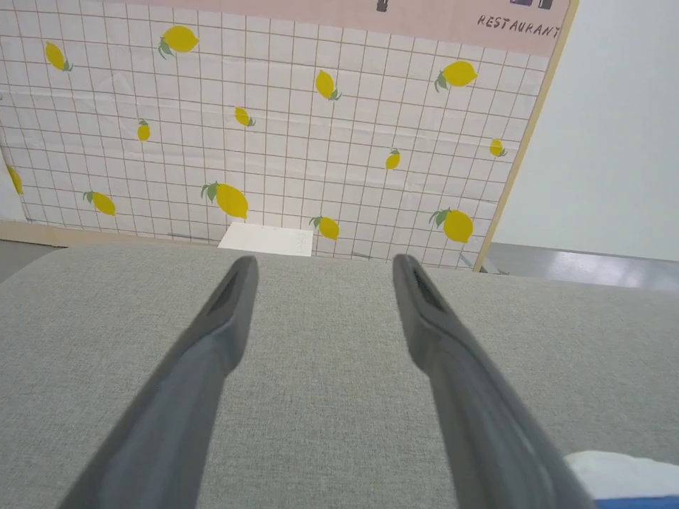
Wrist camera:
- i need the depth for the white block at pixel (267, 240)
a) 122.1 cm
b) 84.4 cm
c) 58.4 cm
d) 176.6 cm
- b
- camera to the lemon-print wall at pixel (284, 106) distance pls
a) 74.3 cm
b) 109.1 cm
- a
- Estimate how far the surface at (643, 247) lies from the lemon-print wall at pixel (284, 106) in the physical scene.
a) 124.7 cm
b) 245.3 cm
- a
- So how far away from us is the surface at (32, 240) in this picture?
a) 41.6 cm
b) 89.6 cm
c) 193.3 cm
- b
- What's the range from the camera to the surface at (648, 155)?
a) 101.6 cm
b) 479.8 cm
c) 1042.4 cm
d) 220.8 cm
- a
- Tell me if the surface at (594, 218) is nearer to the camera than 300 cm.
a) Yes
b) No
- a
